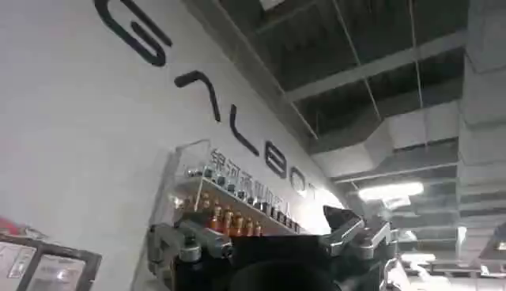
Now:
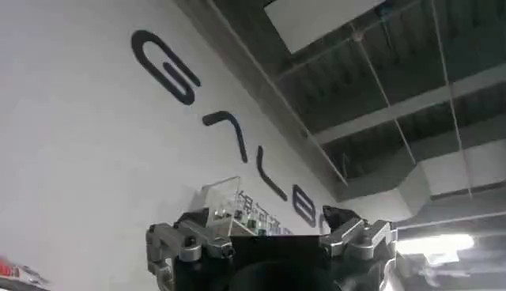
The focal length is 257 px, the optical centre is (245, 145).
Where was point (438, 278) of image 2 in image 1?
[393, 219]
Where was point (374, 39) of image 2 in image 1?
out of view
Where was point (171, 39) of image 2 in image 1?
out of view
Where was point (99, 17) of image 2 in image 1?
out of view
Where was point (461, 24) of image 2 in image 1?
out of view
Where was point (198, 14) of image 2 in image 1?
out of view
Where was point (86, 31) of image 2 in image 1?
out of view
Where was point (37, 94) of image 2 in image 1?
out of view
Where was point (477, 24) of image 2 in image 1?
out of view
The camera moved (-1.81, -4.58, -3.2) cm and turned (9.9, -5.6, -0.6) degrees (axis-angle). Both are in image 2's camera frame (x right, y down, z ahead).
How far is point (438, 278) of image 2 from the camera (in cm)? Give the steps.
Same point in image 1: (393, 219)
Lens distortion: small
With the camera's turn undone = (393, 219) rotated by (-9.9, 5.6, 0.6) degrees = (440, 279)
Parallax in x = 440 - 438 = 2 px, too small to triangulate
Estimated depth: about 253.9 cm
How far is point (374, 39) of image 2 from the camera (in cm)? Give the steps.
Same point in image 1: out of view, so can't triangulate
Estimated depth: about 191.0 cm
